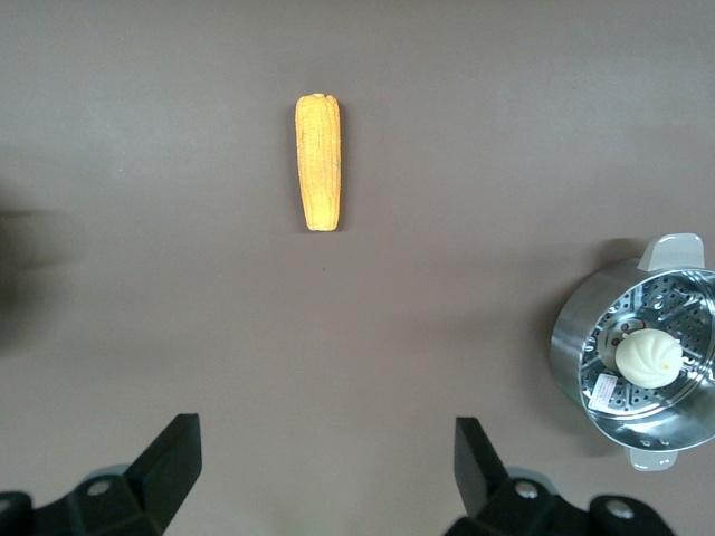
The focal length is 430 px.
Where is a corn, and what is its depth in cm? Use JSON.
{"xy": [316, 111], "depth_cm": 47.3}
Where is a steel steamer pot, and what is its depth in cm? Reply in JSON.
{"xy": [661, 290], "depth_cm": 56.9}
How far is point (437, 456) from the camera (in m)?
0.618
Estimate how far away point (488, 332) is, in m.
0.582
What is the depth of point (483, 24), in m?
0.502
